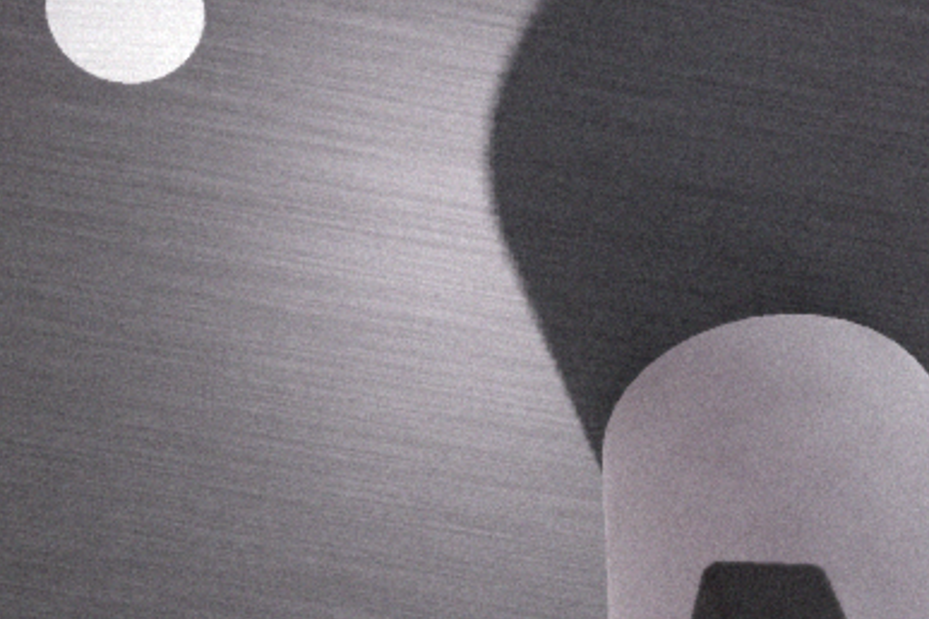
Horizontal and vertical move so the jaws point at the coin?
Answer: Go 0.7 inches left and 0.5 inches up.
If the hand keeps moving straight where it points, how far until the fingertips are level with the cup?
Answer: Something like 2.0 inches.
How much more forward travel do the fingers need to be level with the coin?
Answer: Roughly 3.6 inches ahead of the tips.
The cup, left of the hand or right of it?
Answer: My answer: right.
